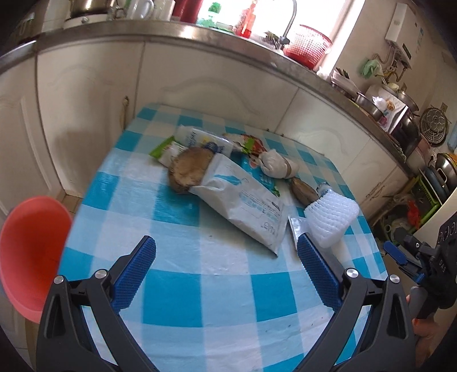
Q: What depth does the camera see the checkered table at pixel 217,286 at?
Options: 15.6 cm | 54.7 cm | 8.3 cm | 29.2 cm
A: 15.6 cm
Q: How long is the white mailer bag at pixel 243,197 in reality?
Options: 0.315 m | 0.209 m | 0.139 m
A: 0.139 m
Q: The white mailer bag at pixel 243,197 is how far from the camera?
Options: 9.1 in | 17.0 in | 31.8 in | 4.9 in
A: 9.1 in
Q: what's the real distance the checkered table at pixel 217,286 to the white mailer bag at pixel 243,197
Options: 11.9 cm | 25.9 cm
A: 11.9 cm
